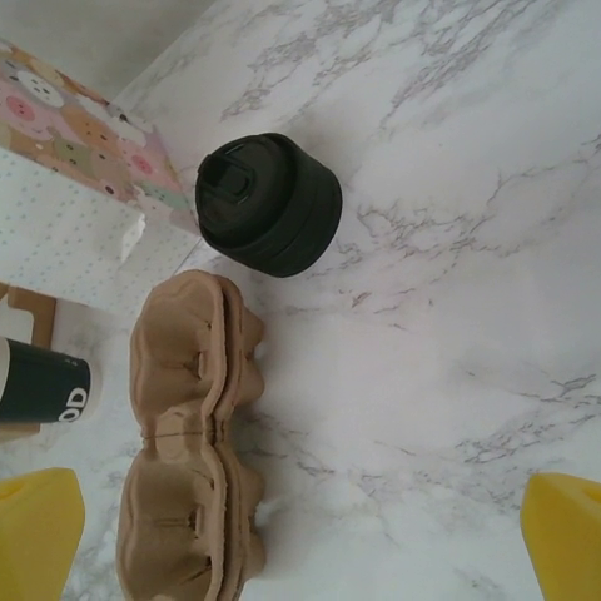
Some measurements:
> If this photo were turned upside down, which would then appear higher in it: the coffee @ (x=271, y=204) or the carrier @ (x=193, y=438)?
The carrier.
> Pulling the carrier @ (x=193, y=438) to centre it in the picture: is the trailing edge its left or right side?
Left.
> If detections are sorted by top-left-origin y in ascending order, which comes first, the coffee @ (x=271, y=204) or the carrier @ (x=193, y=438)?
The coffee.
